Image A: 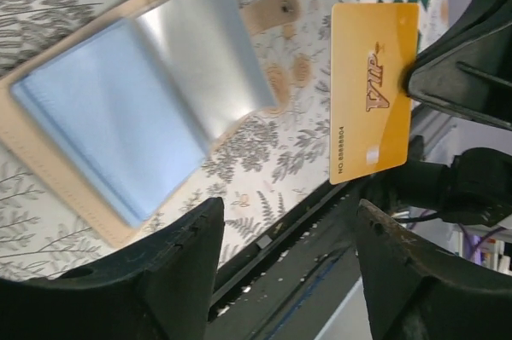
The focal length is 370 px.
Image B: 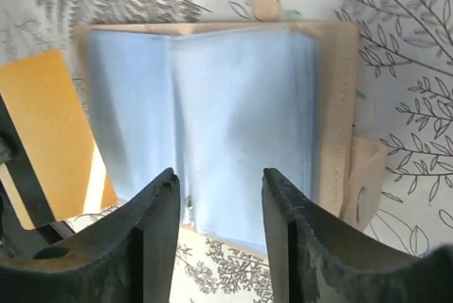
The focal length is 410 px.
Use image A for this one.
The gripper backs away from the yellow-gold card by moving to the left.
